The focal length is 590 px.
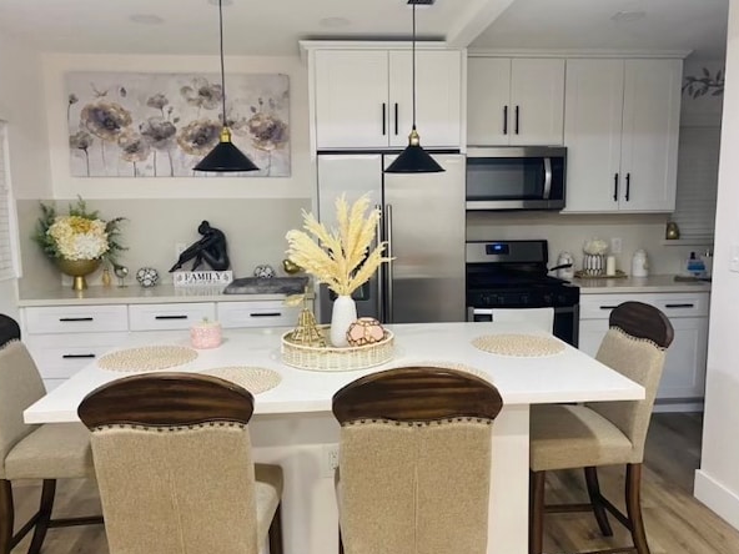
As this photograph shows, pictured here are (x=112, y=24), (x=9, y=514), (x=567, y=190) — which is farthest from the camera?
(x=567, y=190)

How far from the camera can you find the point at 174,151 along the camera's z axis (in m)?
3.99

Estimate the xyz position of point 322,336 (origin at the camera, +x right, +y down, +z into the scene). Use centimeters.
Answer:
(-18, 23, 230)

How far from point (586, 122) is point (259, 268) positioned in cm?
241

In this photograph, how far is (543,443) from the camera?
2.06 m

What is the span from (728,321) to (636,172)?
172 cm

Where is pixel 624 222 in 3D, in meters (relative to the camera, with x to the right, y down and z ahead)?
(1.85, -0.39, 4.29)

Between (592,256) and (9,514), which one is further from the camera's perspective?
(592,256)

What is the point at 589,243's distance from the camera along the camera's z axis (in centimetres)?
421

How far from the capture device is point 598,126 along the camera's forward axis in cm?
392

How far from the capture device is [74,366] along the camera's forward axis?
11.5 ft

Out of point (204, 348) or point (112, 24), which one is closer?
point (204, 348)

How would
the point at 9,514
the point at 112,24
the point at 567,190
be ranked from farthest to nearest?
the point at 567,190 > the point at 112,24 > the point at 9,514

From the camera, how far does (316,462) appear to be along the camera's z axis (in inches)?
81.2

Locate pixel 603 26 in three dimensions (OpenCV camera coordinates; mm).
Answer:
(1314, -1405, 3327)

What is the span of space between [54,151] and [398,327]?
2762 millimetres

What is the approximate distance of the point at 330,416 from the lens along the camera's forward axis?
6.59 feet

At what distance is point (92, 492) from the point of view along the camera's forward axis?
287 cm

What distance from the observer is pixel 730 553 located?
2.32 m

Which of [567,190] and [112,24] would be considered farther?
[567,190]

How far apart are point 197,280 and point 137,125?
1.11m

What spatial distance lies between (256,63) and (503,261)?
2167 millimetres

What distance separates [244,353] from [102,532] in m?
1.08
